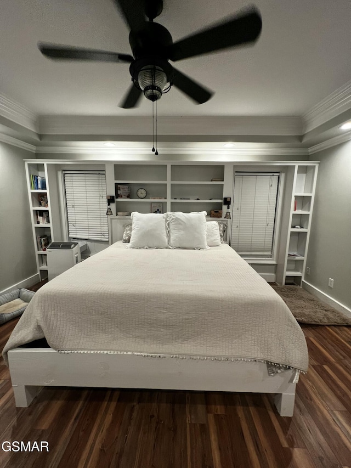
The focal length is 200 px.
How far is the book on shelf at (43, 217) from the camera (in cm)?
323.0
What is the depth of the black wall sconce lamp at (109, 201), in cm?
319.5
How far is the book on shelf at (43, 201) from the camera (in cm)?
321.5
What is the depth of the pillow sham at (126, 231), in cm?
289.1
